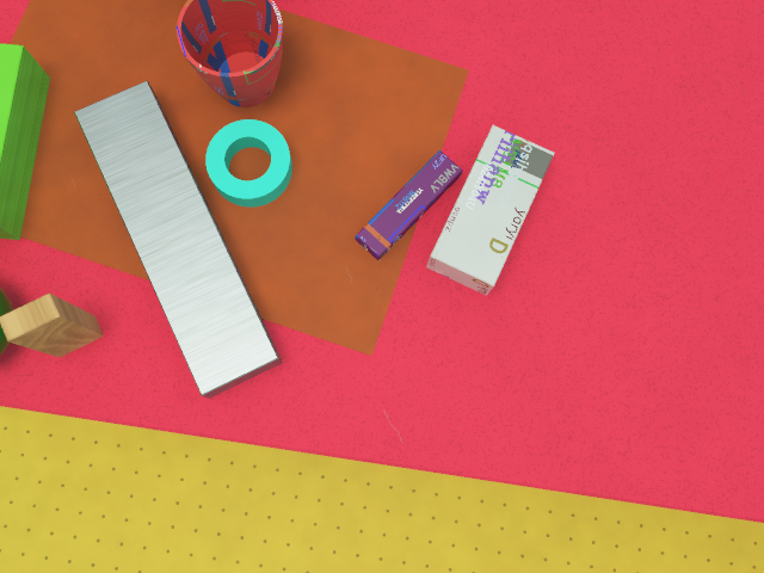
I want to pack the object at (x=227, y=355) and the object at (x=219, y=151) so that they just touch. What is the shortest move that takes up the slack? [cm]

1.0

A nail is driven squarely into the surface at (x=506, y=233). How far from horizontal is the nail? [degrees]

90

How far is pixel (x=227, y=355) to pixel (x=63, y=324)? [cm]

10.0

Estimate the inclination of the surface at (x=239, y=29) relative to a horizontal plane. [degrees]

79

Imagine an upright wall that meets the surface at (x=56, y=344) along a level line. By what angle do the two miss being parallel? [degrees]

0

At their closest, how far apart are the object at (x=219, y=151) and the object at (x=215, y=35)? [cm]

1.3

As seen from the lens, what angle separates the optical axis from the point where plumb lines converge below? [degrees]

12

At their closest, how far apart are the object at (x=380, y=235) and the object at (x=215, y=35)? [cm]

11.4

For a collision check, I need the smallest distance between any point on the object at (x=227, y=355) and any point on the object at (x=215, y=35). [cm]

3.5

